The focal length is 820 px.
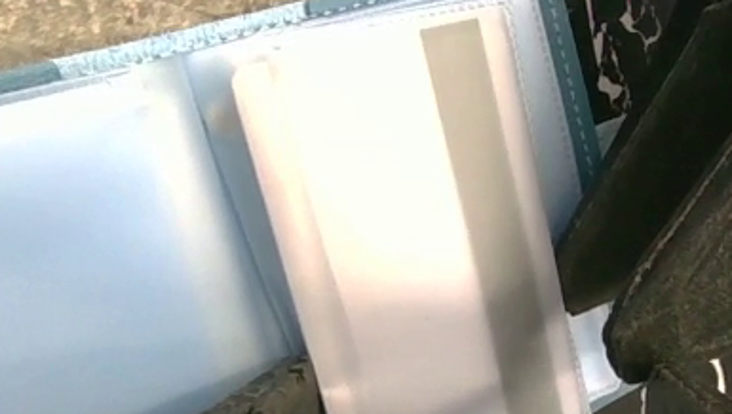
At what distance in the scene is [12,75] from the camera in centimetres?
13.2

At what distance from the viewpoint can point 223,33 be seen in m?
0.147

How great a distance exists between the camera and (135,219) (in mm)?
136

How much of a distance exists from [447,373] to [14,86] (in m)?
0.087

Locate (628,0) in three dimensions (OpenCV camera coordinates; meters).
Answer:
(0.063, -0.049, 0.193)

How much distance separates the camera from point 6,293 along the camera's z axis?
12.8cm

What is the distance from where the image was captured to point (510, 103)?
16.1 centimetres

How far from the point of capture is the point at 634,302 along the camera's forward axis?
0.451 ft

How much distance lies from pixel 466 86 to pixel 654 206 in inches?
1.80

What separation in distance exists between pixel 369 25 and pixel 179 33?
3.1 cm

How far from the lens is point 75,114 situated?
0.133 meters

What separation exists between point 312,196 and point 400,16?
37mm

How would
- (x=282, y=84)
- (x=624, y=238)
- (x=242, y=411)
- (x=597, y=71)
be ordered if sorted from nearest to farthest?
(x=242, y=411) < (x=282, y=84) < (x=624, y=238) < (x=597, y=71)

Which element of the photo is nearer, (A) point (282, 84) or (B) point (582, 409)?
(A) point (282, 84)

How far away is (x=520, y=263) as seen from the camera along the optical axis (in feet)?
0.533

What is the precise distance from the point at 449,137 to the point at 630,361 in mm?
53

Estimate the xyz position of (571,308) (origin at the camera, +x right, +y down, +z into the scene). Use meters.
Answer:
(0.043, 0.021, 0.168)

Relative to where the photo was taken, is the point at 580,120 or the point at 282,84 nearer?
the point at 282,84

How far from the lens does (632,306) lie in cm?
13.8

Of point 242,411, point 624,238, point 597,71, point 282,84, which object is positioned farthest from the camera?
point 597,71

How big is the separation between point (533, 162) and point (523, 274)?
2.3cm

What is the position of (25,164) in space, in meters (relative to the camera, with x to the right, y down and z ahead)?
(-0.049, -0.006, 0.130)

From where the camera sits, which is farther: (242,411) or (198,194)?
(198,194)
